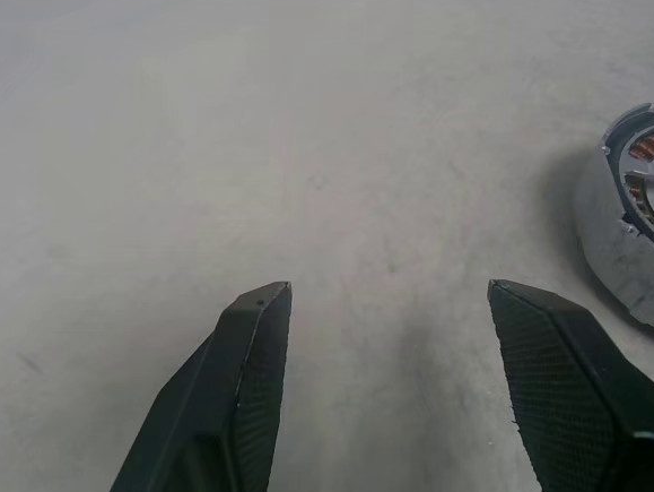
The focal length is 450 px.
- how much farther the spot at <471, 84> is than the spot at <522, 408>: 12.1 centimetres
- farther object (the spot at <6, 433> | the spot at <491, 219>): the spot at <491, 219>
- the spot at <417, 182> depth value: 17.0 centimetres
- point-to-point distance the spot at <526, 170>–the spot at <557, 172>: 1.1 centimetres
- the spot at <6, 433> ↔ the spot at <522, 408> distance: 13.6 centimetres
- the spot at <526, 170> camera distance: 16.9 centimetres
- the spot at <557, 172> distance to camera: 16.7 centimetres
